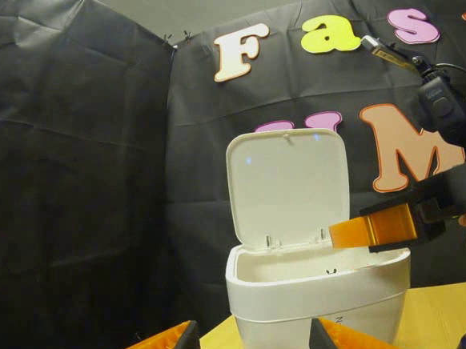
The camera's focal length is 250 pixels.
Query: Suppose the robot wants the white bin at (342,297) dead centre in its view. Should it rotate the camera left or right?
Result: right
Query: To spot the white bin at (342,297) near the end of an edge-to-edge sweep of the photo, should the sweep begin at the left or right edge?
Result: left
